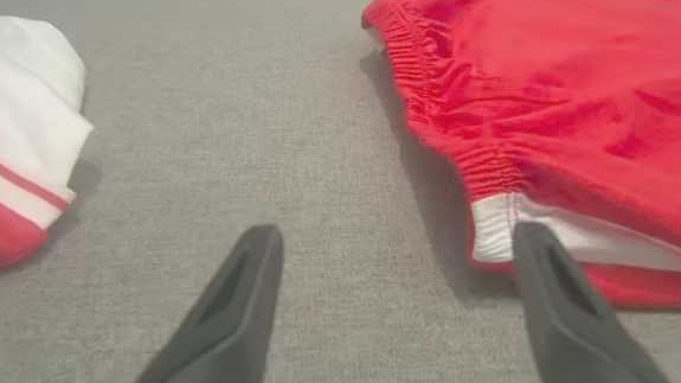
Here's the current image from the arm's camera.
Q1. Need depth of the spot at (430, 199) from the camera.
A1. ~24.0 cm.

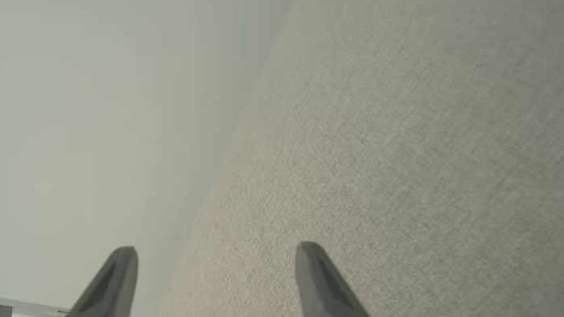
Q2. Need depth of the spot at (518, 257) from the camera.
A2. ~14.6 cm.

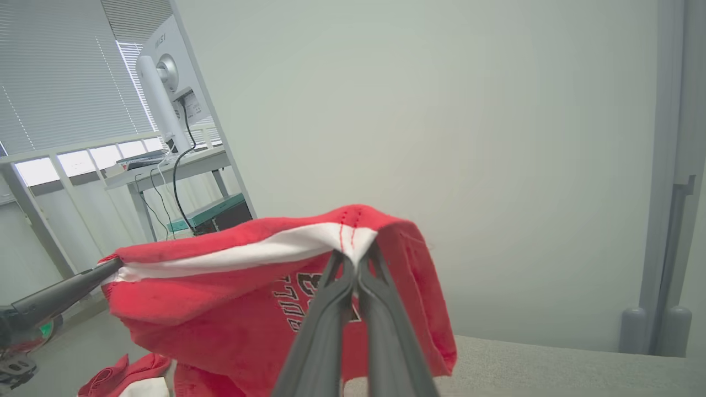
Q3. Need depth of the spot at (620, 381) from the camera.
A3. ~29.1 cm.

